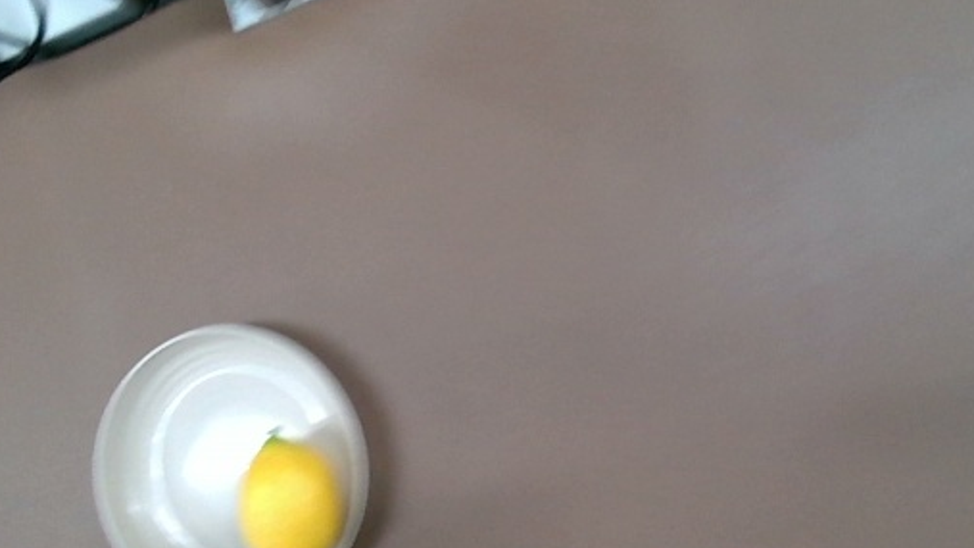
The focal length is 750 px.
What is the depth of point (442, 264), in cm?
50.0
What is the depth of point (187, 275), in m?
0.536
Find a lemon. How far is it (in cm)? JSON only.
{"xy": [292, 516], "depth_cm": 45.4}
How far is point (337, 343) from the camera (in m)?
0.514
